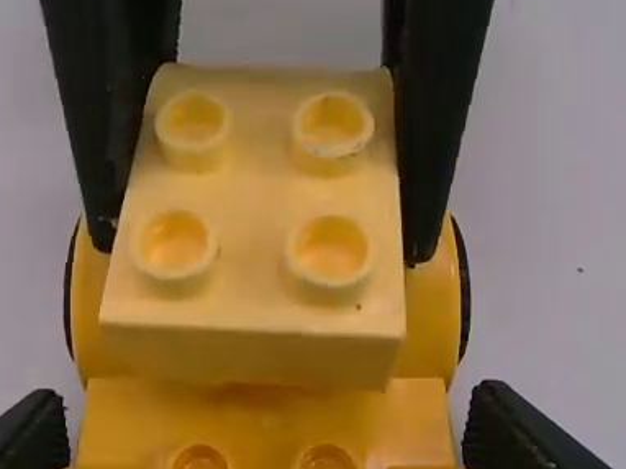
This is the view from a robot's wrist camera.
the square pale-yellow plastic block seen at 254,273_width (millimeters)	34
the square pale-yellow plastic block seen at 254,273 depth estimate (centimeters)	7.4
